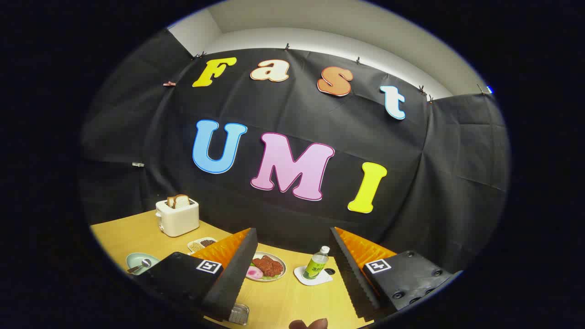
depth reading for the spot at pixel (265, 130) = 74 cm
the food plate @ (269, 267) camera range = 45 cm
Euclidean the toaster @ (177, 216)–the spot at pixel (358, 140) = 99 cm
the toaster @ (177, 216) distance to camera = 48 cm
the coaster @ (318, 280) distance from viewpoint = 41 cm
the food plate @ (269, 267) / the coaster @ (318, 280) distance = 20 cm
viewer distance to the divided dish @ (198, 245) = 47 cm
